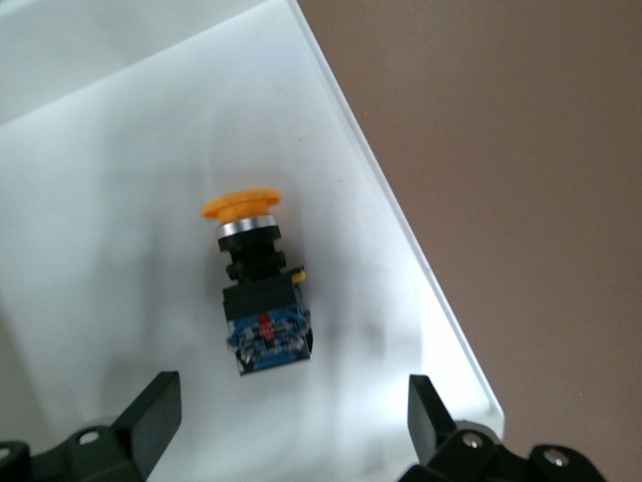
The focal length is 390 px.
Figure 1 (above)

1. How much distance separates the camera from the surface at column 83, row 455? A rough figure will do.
~10 cm
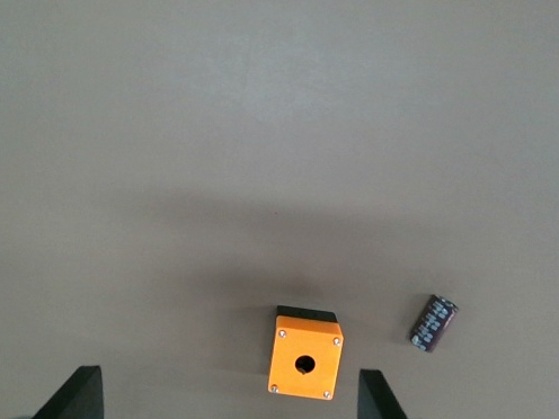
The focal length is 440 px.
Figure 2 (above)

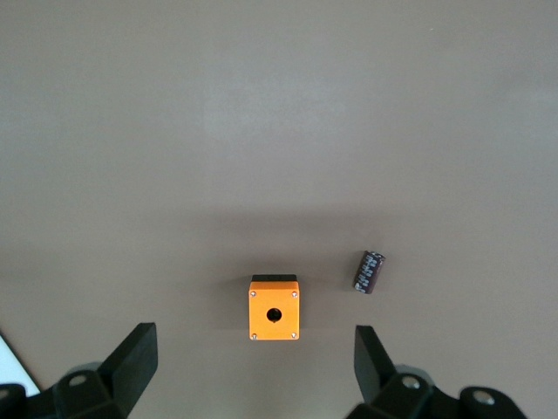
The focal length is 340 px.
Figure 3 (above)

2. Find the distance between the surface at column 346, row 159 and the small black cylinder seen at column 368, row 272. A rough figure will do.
~18 cm
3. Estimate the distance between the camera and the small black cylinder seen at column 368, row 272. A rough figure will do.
~52 cm
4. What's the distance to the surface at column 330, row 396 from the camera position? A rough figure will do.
~58 cm
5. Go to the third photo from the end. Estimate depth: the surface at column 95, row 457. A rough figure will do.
~10 cm
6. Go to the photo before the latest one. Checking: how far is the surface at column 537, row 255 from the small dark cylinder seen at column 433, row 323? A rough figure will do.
~15 cm
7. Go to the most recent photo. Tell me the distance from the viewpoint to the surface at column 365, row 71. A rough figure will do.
~49 cm
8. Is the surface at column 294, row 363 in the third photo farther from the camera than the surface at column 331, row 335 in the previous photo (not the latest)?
Yes
